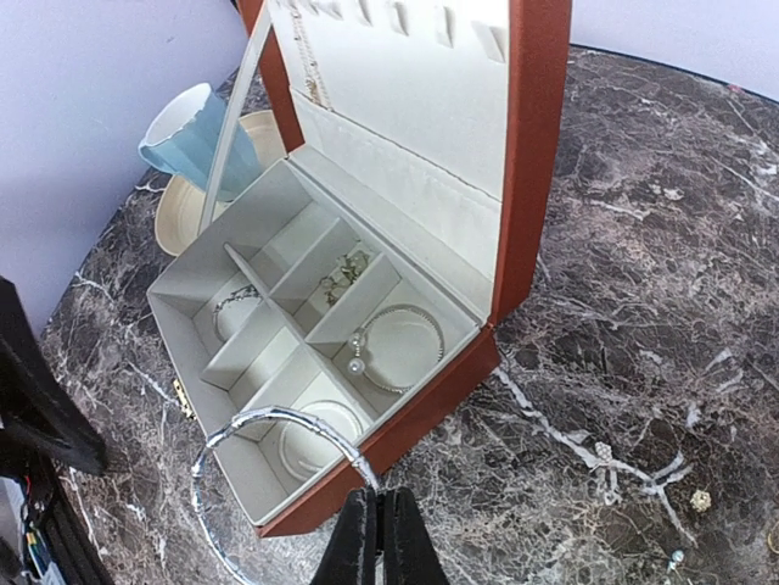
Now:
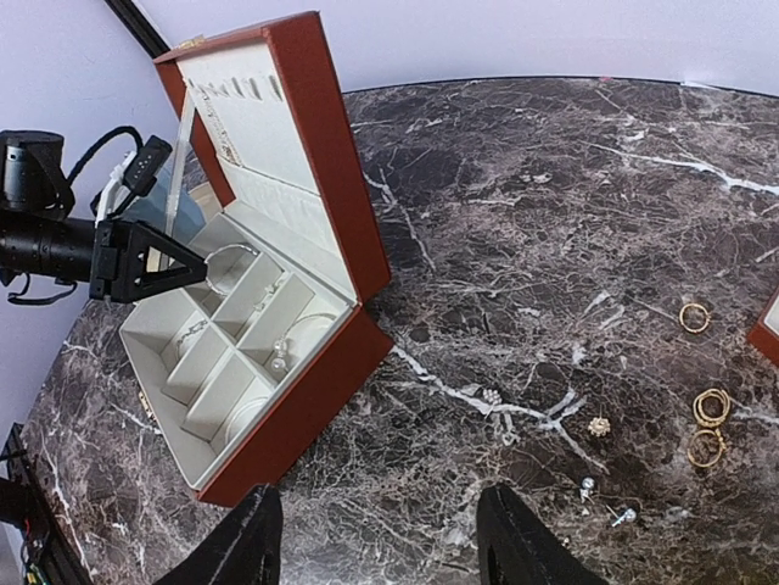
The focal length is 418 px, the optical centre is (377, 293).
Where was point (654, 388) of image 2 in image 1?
[754, 466]
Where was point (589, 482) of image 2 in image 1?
[680, 555]
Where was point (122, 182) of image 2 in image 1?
moved
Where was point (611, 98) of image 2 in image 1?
[744, 115]
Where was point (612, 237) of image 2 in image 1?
[741, 286]
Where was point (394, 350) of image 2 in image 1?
[496, 372]
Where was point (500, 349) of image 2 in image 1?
[616, 394]
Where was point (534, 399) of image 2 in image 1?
[643, 458]
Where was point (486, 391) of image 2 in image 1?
[597, 443]
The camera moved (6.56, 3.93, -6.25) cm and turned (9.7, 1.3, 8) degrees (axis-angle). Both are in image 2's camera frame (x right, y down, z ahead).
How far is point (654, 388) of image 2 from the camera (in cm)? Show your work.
In image 1: (754, 466)
Lens distortion: too large to triangulate
Depth by eye ≈ 21.3 cm
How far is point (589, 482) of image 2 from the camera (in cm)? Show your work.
In image 1: (680, 555)
Lens distortion: too large to triangulate
Depth by eye ≈ 19.9 cm
